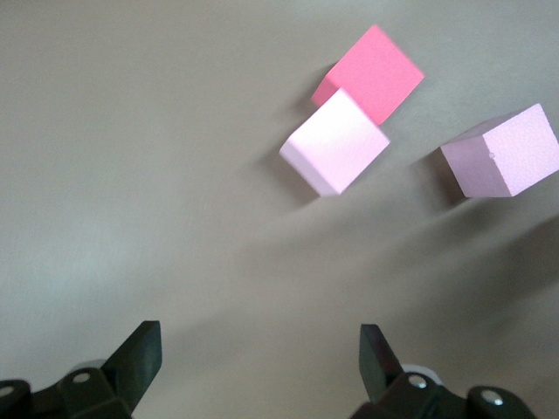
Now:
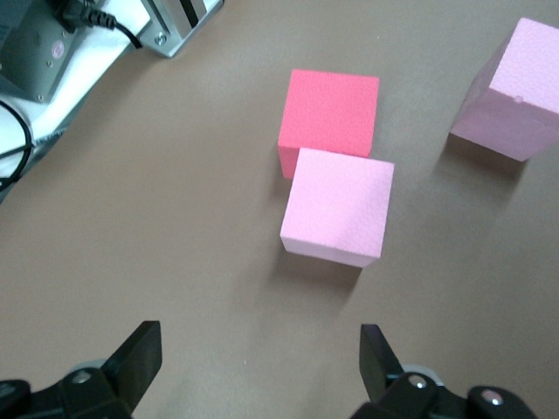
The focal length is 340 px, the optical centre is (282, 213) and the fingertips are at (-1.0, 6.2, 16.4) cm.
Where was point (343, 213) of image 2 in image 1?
[337, 152]
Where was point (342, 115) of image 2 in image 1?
[382, 85]
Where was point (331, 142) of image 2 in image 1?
[362, 99]
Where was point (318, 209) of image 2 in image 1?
[323, 139]
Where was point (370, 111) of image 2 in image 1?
[402, 95]
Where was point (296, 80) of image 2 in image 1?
[370, 35]
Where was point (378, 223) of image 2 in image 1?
[353, 173]
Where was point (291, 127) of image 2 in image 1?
[343, 69]
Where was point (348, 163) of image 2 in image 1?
[363, 122]
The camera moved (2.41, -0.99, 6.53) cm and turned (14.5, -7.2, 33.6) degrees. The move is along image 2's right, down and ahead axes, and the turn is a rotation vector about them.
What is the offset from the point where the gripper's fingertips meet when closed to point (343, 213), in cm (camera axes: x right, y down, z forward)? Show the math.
Same point in image 1: (337, 152)
Lens distortion: small
With the camera's turn undone = (337, 152) rotated by (-14.5, 7.2, -33.6) degrees = (359, 201)
Shift in x = 359 - 343 = 16 px
Pixels from centre = 359 - 282 = 77 px
Depth = (focal length × move right - pixels from centre × move ahead) / shift = (340 × 2.41 - 77 × 6.53) / 16 = (819.4 - 502.81) / 16 = 316.59 / 16 = 19.8 cm
Right of the camera = (x - centre x) × depth / focal length = (343 - 282) × 19.8 / 340 = 3.6 cm
Down from the camera = (y - centre y) × depth / focal length = (213 - 213) × 19.8 / 340 = 0.0 cm
Offset = (right, down, depth) - fingertips = (3.6, 0.0, 19.8) - (-1.0, 6.2, 16.4) = (4.6, -6.2, 3.4) cm
If I closed now, would that point be between the fingertips? no
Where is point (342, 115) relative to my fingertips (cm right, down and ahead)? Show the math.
Same point in image 1: (382, 85)
Lens distortion: small
With the camera's turn undone = (382, 85) rotated by (-14.5, 7.2, -33.6) degrees = (357, 126)
Shift in x = 357 - 342 = 15 px
Pixels from centre = 357 - 282 = 75 px
Depth = (focal length × move right - pixels from centre × move ahead) / shift = (340 × 2.41 - 75 × 6.53) / 15 = (819.4 - 489.75) / 15 = 329.65 / 15 = 22.0 cm
Right of the camera = (x - centre x) × depth / focal length = (342 - 282) × 22.0 / 340 = 3.9 cm
Down from the camera = (y - centre y) × depth / focal length = (115 - 213) × 22.0 / 340 = -6.3 cm
Offset = (right, down, depth) - fingertips = (3.9, -6.3, 22.0) - (-1.0, 6.2, 16.4) = (4.9, -12.5, 5.6) cm
If I closed now, would that point be between the fingertips? no
